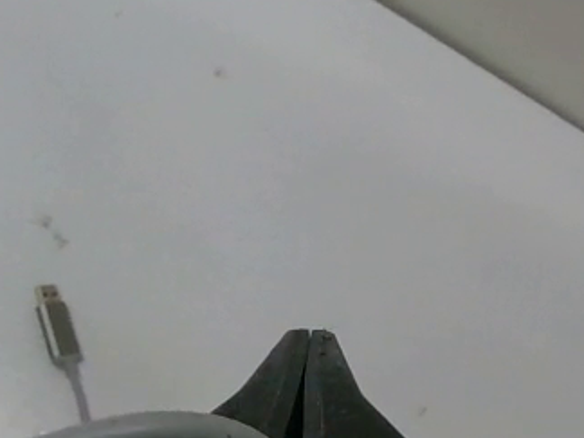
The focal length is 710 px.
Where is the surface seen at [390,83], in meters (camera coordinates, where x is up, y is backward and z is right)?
(0.106, -0.562, 0.078)

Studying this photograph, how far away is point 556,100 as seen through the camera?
0.59m

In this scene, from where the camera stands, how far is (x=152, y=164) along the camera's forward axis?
47.8 centimetres

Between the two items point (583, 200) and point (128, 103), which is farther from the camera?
point (583, 200)

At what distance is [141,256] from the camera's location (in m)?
0.45

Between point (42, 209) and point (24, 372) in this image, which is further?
point (42, 209)

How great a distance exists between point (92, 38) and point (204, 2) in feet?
0.30

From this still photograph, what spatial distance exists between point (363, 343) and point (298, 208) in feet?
0.34

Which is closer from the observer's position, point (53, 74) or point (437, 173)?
point (53, 74)

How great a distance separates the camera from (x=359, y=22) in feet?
1.90

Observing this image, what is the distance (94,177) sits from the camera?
463mm

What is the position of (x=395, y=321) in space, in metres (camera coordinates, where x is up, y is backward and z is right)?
(-0.071, -0.479, 0.071)

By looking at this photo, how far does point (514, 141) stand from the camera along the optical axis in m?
0.57

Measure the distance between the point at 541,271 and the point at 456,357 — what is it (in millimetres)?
107

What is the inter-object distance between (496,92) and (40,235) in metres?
0.38

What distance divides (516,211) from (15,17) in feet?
1.27

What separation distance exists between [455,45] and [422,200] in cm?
15.5

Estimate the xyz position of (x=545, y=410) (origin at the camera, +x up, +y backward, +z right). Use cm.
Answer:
(-13.5, -48.2, 17.9)

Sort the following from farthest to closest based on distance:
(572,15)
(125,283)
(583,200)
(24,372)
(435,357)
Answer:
(583,200), (572,15), (435,357), (125,283), (24,372)

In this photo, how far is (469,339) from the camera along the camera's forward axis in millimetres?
488

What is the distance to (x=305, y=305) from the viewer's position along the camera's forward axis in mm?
467

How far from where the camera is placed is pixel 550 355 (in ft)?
1.65

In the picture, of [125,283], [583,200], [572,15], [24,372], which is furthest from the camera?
[583,200]
